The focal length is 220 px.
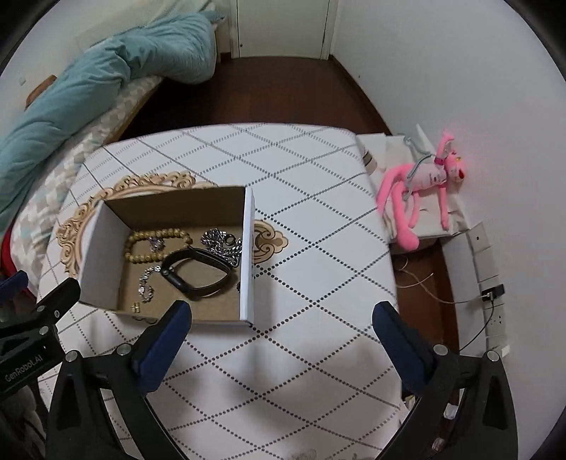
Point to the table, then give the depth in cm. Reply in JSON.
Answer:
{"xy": [311, 268], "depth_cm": 23.9}

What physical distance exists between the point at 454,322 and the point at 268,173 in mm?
782

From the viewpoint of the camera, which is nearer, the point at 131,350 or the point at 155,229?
the point at 131,350

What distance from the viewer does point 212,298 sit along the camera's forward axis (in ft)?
0.72

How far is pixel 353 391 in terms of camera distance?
0.18 metres

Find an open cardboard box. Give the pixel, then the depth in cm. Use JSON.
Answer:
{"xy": [102, 254], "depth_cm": 18.5}

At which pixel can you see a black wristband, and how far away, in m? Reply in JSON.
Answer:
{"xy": [194, 272], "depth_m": 0.228}

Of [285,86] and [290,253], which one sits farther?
[285,86]

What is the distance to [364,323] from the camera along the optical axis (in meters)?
0.21

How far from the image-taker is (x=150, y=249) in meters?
0.23

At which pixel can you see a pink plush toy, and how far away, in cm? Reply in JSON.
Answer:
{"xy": [421, 187], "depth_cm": 58.9}

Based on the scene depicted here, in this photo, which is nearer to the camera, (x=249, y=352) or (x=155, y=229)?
(x=249, y=352)

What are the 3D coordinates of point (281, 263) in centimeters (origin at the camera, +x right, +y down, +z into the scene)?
(0.0, 2.5, 24.0)

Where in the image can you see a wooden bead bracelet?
(155, 235)

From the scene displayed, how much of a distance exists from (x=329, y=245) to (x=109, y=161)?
42.3cm

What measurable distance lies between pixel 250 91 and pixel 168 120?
0.55 m

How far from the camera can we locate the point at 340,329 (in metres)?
0.21

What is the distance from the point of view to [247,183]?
28.4 centimetres

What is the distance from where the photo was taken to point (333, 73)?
4.567ft

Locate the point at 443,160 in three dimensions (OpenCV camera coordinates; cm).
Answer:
(51.4, -25.5, 52.0)

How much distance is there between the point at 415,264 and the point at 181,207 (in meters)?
0.80

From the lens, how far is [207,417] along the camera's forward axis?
0.16 metres

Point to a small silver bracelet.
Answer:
(142, 291)
